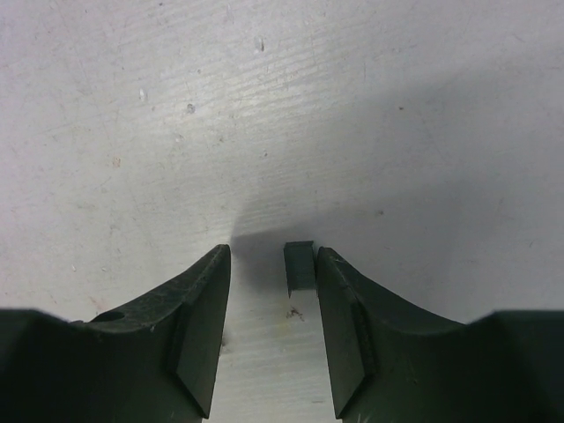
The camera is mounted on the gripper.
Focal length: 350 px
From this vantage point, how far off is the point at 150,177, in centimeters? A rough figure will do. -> Roughly 15cm from the viewpoint.
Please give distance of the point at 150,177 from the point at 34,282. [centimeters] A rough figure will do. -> 9cm
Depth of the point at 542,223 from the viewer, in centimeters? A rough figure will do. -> Depth: 13cm.
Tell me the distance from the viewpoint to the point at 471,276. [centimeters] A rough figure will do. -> That's 14cm.
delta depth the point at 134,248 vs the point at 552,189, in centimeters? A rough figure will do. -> 3cm, approximately.
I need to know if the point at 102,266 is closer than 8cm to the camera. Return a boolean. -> false
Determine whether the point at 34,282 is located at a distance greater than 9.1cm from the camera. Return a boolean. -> true
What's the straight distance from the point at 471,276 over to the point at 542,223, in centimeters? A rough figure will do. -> ~3cm
